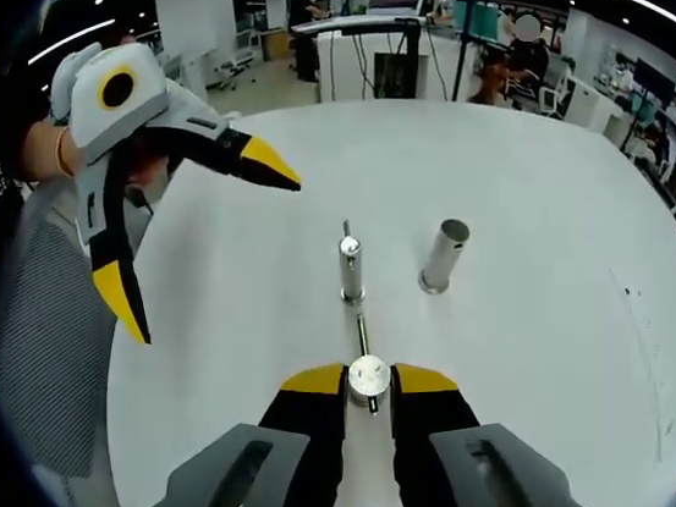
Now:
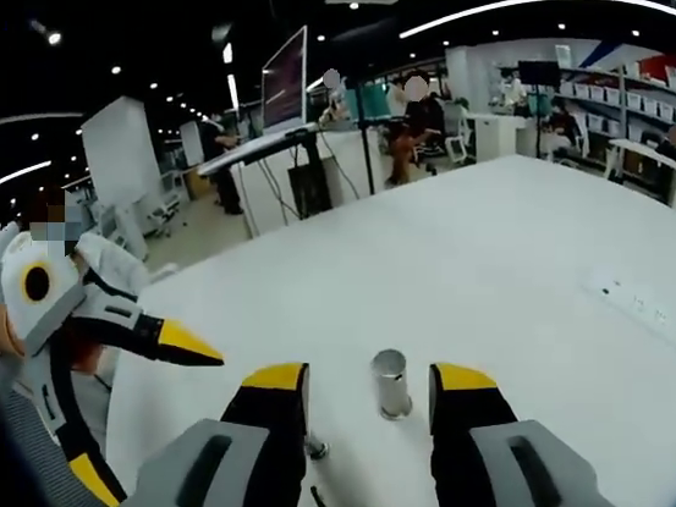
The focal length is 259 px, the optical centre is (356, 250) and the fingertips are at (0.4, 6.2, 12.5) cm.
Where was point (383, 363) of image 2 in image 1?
[447, 230]
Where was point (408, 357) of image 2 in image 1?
[470, 233]
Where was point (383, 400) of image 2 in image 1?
[427, 269]
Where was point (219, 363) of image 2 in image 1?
[295, 188]
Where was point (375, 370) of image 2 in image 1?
[442, 235]
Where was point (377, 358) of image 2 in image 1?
[443, 225]
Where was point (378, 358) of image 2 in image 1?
[443, 225]
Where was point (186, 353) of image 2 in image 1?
[265, 170]
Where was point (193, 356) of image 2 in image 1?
[271, 174]
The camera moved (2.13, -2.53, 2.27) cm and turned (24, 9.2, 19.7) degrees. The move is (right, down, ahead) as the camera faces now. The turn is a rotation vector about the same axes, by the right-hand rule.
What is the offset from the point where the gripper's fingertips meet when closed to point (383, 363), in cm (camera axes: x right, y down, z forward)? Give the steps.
Same point in image 1: (447, 230)
Lens distortion: too large to triangulate
Estimated depth ≈ 13.5 cm
Right of the camera ≈ 1.5 cm
Down from the camera ≈ 6.3 cm
From the fingertips = (right, down, depth) - fingertips = (1.5, 6.3, 13.5) - (0.4, 6.2, 12.5) = (1.1, 0.1, 1.0) cm
Is that point where the fingertips would close? maybe
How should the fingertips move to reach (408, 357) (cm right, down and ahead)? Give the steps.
Same point in image 1: (470, 233)
Lens distortion: too large to triangulate
Estimated depth ≈ 20.6 cm
Right of the camera ≈ 4.5 cm
Down from the camera ≈ 9.1 cm
From the fingertips = (right, down, depth) - fingertips = (4.5, 9.1, 20.6) - (0.4, 6.2, 12.5) = (4.1, 2.9, 8.1) cm
Is that point where the fingertips would close? no
